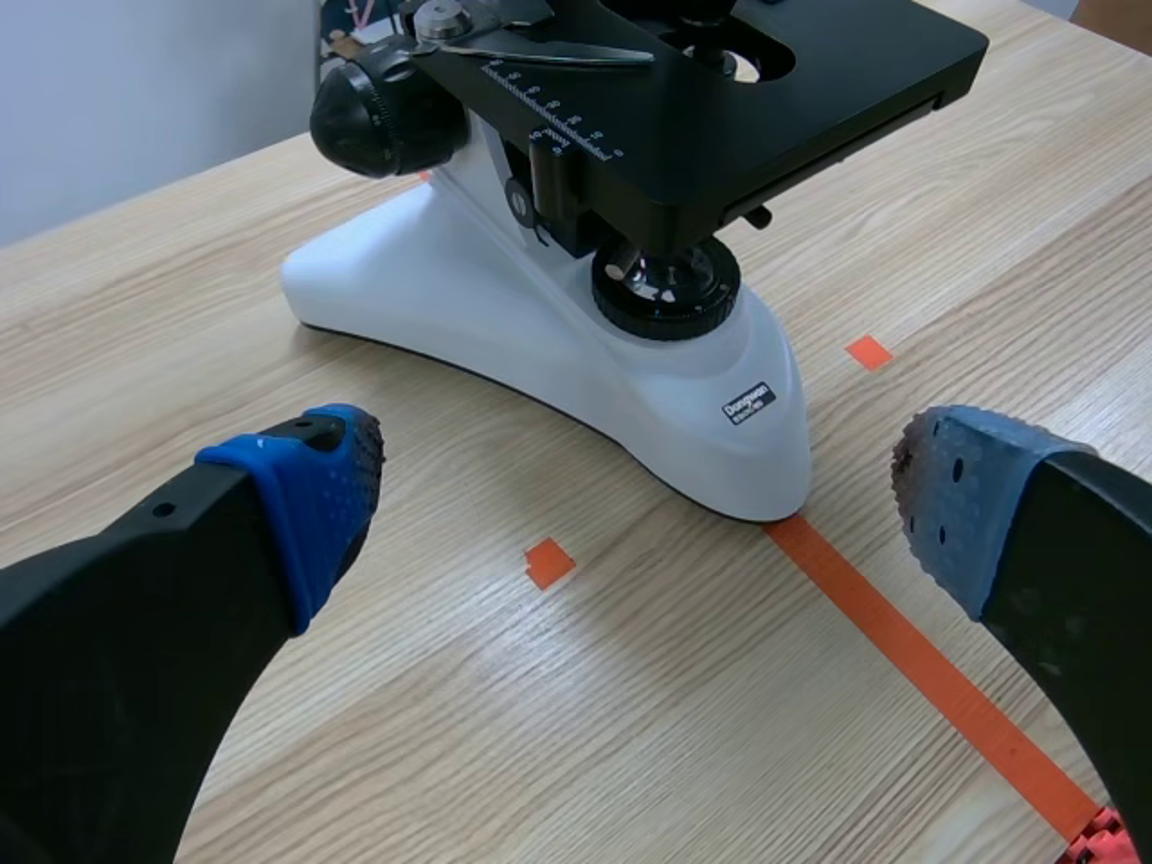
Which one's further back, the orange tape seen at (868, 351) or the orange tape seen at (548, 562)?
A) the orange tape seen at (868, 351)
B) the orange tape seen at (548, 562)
A
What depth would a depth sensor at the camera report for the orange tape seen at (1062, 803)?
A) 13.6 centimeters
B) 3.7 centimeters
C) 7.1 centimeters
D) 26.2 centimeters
D
